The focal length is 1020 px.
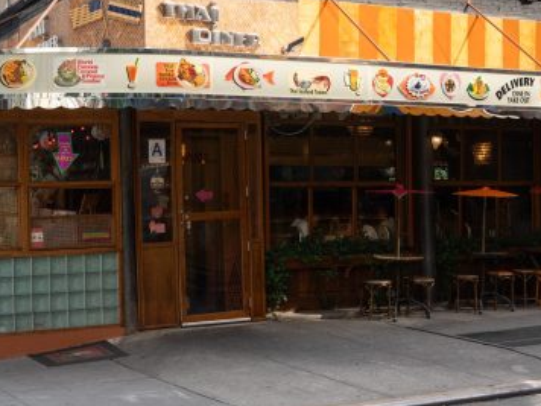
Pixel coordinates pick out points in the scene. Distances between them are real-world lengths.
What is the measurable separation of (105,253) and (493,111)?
514 centimetres

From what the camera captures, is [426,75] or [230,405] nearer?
[230,405]

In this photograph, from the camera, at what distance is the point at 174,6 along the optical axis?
482 inches

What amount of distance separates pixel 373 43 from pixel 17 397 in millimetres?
6362

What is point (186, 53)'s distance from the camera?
10776mm

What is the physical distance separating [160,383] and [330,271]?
4.51 m

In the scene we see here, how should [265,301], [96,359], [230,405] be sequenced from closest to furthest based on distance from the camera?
[230,405] → [96,359] → [265,301]

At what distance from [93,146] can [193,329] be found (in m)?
2.67

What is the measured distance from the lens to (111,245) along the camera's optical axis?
12.6 metres

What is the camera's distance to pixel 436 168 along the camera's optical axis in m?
16.0

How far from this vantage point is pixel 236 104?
1102 cm

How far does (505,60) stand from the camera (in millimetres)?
15432

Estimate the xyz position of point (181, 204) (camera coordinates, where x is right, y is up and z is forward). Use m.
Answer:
(-1.14, -0.02, 13.10)

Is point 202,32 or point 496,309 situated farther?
point 496,309

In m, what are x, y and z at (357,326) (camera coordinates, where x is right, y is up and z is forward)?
(1.15, -1.62, 13.48)

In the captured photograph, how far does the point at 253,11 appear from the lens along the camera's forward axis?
13.0 m

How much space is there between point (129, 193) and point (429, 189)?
4.65m

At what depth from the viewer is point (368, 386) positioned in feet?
33.6

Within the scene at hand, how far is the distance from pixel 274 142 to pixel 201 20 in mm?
2624

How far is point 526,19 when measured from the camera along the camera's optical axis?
15486 mm

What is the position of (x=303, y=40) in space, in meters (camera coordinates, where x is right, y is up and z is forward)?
(0.43, 2.15, 13.50)

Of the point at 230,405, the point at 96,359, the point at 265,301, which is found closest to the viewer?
the point at 230,405

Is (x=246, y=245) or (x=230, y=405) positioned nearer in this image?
(x=230, y=405)
